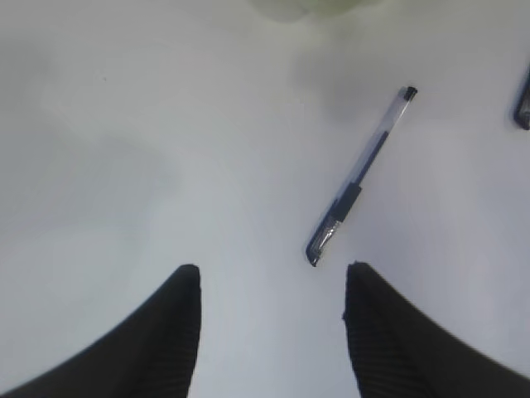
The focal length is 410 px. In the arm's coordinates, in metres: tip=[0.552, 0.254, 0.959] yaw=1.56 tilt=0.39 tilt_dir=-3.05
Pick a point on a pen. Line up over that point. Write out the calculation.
Pen: at (335, 215)
Where the gripper would land: (279, 231)
Gap right in the image: about 0.041 m
Gap up in the image: about 0.012 m
Image right, in the arm's axes = (cos(yaw), sin(yaw)) = (cos(1.56), sin(1.56)) = (0.011, 1.000)
Image up, in the arm's axes = (-sin(yaw), cos(yaw)) = (-1.000, 0.011)
Move = gap right * image right + gap up * image up = 0.041 * (0.011, 1.000) + 0.012 * (-1.000, 0.011) = (-0.012, 0.041) m
Goal = tip + move = (0.552, 0.254) + (-0.012, 0.041) = (0.540, 0.295) m
Distance to move = sqrt((-0.012)^2 + 0.041^2) = 0.043 m
Lined up already (within 0.02 m)? 0.043 >= 0.02, so no
